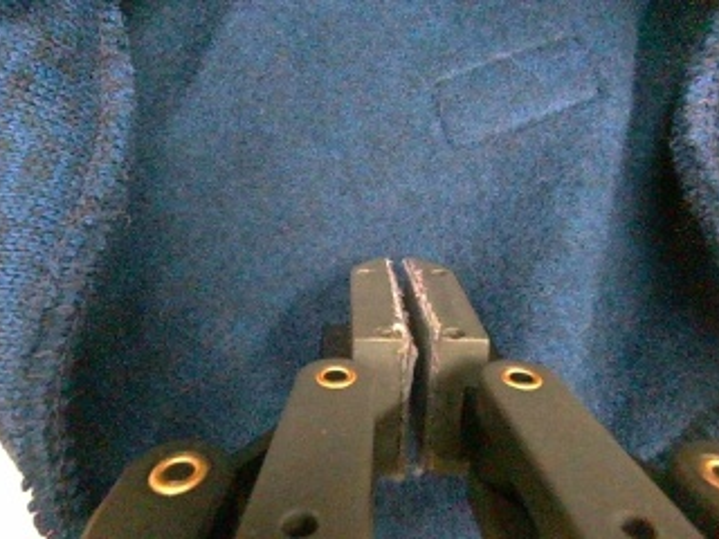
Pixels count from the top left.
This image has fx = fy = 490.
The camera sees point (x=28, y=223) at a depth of 9.3 cm.
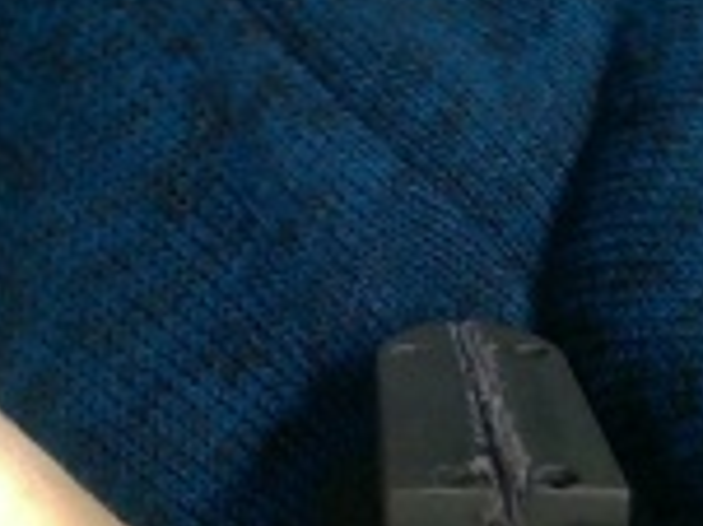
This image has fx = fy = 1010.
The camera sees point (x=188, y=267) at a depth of 11.5 cm.
